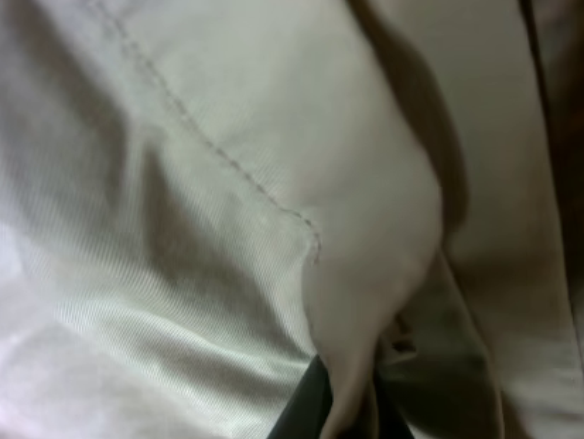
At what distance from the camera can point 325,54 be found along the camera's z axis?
6.4 cm

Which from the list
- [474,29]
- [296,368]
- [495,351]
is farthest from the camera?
[296,368]

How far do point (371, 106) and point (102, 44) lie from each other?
5.1 centimetres

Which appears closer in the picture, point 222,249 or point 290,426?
point 290,426

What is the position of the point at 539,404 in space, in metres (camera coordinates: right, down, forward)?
(0.044, 0.033, 0.078)

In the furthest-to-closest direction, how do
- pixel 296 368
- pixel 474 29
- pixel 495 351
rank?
pixel 296 368, pixel 495 351, pixel 474 29

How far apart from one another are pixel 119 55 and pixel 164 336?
0.07 m

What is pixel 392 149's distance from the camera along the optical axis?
6.7 cm

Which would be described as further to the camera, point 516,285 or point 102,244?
point 102,244

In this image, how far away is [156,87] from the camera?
0.08m

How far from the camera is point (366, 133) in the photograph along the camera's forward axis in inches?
2.64

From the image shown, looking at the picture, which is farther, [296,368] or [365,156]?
[296,368]

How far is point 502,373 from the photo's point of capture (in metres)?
0.08

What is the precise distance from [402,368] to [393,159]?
41 millimetres

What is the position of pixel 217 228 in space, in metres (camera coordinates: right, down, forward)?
(-0.014, 0.002, 0.091)

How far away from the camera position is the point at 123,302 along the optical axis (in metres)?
0.12

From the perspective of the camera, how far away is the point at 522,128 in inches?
2.23

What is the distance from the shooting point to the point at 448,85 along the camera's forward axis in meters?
0.06

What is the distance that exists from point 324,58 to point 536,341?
0.184 ft

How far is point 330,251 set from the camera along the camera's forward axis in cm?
7.9

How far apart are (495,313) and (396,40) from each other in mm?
46

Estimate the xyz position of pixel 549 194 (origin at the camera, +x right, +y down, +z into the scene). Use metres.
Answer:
(0.035, -0.003, 0.059)

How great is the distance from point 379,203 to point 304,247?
0.057ft
